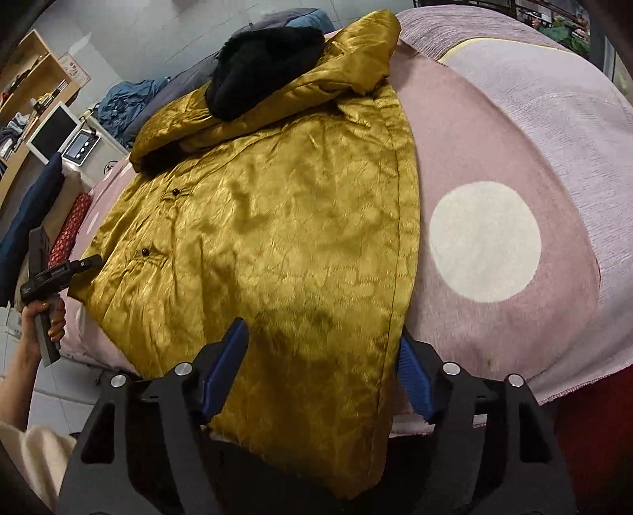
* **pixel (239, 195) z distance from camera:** 190 mm
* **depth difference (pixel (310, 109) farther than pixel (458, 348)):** 121 mm
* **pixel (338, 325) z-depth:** 112 mm
